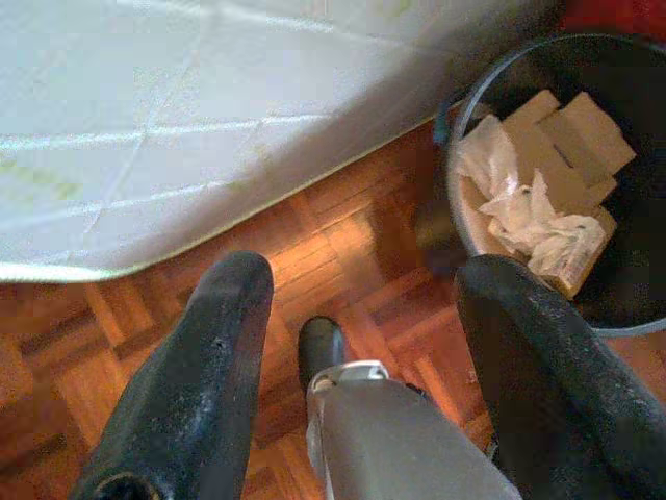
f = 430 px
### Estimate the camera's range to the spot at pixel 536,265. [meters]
0.492 meters

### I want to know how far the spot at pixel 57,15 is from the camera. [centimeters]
16.6 centimeters

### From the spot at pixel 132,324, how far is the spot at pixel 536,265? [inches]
22.1 inches

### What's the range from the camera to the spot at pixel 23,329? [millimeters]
616 millimeters

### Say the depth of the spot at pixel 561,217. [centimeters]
49.7 centimeters

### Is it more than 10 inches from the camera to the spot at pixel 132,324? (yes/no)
yes

